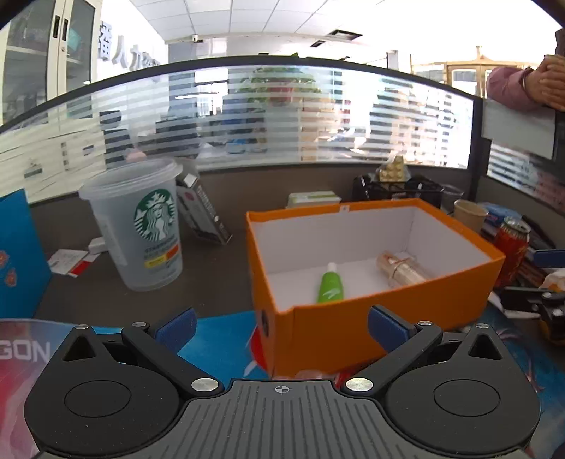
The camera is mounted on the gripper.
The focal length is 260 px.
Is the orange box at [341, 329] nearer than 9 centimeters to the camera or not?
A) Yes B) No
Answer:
B
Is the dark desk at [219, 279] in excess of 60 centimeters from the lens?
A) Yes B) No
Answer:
B
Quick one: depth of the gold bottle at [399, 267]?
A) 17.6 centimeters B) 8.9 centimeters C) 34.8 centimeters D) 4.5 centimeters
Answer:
C
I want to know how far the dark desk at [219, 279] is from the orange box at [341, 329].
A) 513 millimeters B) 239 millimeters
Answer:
B
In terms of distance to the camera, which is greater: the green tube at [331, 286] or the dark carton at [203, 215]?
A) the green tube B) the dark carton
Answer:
B
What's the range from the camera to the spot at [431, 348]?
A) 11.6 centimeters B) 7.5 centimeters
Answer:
B
